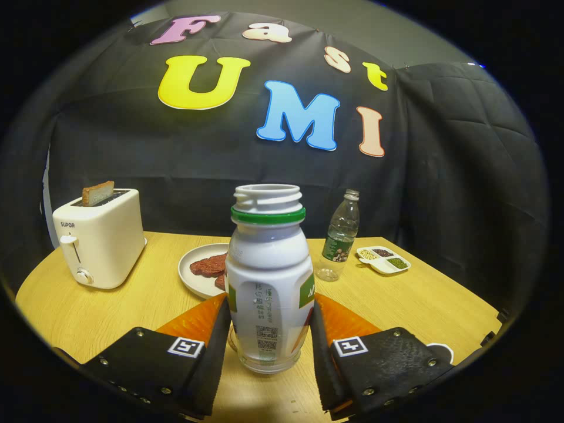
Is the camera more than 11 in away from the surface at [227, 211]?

Yes.

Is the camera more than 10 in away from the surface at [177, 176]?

Yes.

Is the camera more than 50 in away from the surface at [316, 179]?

No.

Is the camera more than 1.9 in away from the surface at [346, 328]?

Yes.

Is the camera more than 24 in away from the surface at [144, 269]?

No.

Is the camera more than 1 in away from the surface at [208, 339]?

Yes.

